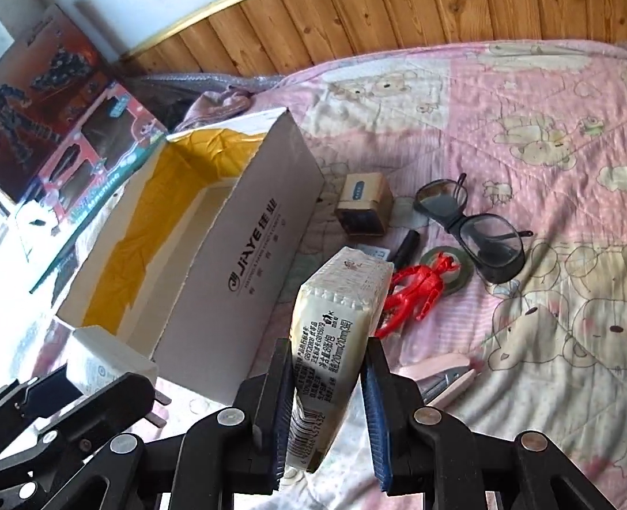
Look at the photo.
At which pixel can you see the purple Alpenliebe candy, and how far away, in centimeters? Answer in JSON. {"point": null, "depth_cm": null}
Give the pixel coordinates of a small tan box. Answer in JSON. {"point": [363, 203]}
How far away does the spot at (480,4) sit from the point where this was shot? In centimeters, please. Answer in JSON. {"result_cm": 44.5}
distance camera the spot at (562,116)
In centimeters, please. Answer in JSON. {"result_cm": 36.4}
